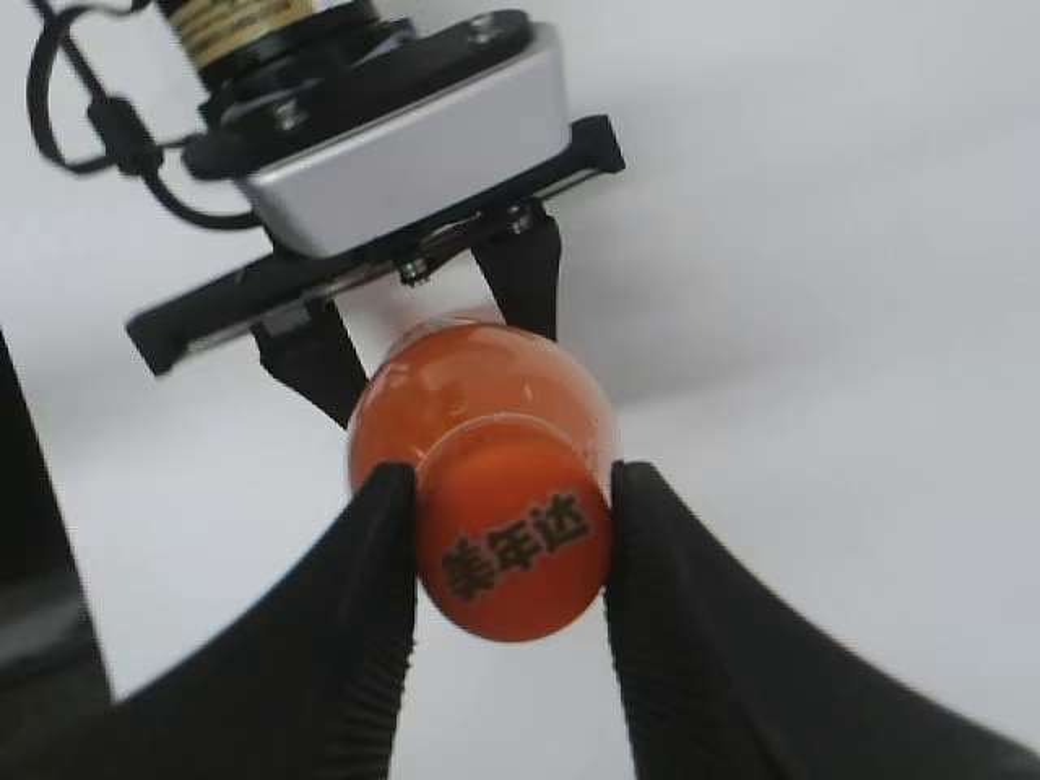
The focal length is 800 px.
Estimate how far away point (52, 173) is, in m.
0.332
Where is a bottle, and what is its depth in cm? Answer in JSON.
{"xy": [499, 421], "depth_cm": 12.7}
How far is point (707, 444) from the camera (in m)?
0.361
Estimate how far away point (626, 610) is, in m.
0.103
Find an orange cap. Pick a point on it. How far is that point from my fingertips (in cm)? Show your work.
Where the fingertips would meet: pixel (516, 526), depth ≈ 12.1 cm
Orange cap: pixel (514, 532), depth ≈ 11.3 cm
Forward = object depth - fingertip depth = 11.3 - 12.1 = -0.8 cm
Right of the fingertips ≈ 0.0 cm
Down from the fingertips ≈ -0.1 cm
Distance = √(forward² + right² + down²) = √((-0.8)² + 0.0² + (-0.1)²) = 0.8 cm
